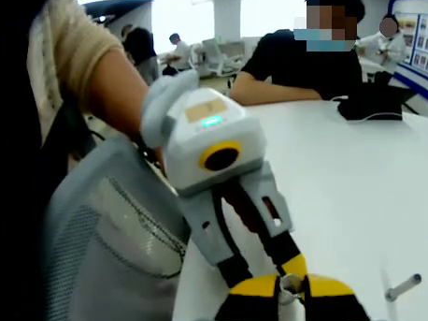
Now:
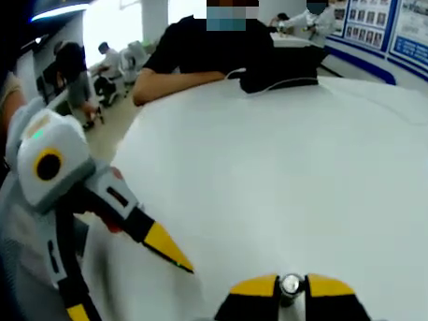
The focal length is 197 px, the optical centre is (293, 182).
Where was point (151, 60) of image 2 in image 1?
[248, 65]
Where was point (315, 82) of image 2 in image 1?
[400, 118]
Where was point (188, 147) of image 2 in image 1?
[305, 162]
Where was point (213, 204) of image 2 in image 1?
[338, 217]
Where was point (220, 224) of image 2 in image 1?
[345, 234]
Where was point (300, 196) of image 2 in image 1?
[401, 221]
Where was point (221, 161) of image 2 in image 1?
[339, 181]
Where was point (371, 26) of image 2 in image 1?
out of view
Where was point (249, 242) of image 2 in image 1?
[367, 252]
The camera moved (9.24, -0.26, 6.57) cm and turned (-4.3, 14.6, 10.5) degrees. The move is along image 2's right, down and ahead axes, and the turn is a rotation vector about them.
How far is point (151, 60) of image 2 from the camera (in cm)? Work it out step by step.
Match in image 1: (248, 65)
Lens distortion: too large to triangulate
Estimated depth ≈ 39.1 cm
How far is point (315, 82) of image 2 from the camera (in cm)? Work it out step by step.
Match in image 1: (400, 118)
Lens distortion: too large to triangulate
Estimated depth ≈ 53.6 cm
